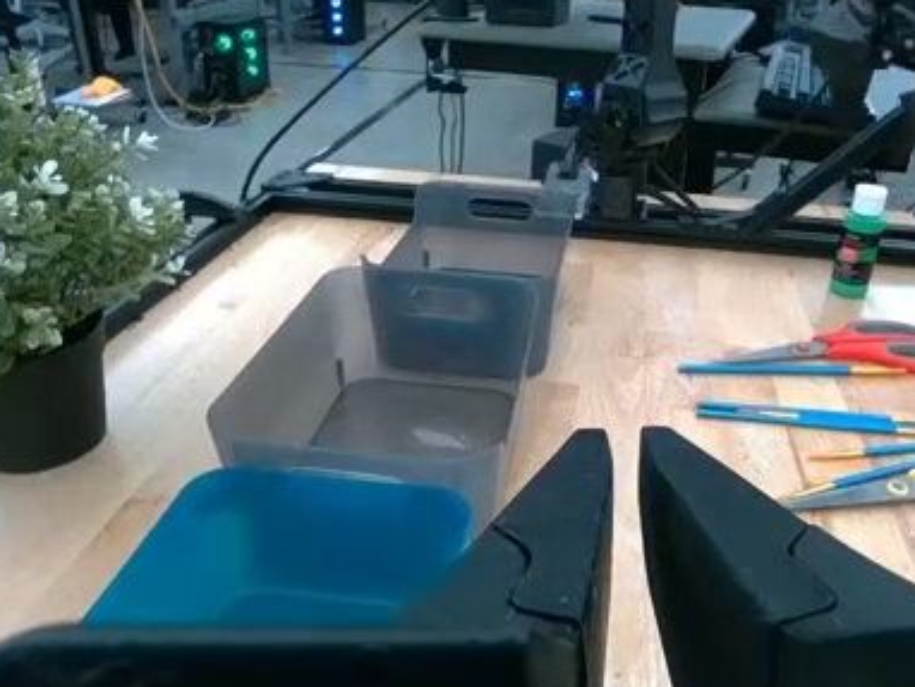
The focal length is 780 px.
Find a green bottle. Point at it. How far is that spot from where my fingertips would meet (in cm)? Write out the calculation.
Where the fingertips would meet: pixel (619, 452), depth ≈ 11.0 cm
Green bottle: pixel (863, 221), depth ≈ 65.9 cm
Ahead = object depth - fingertip depth = 65.9 - 11.0 = 54.9 cm
Right of the fingertips ≈ 25.9 cm
Down from the fingertips ≈ -10.0 cm
Distance = √(ahead² + right² + down²) = √(54.9² + 25.9² + (-10.0)²) = 61.5 cm
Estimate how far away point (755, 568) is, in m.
0.066
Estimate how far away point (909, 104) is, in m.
0.598
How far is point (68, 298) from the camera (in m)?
0.378
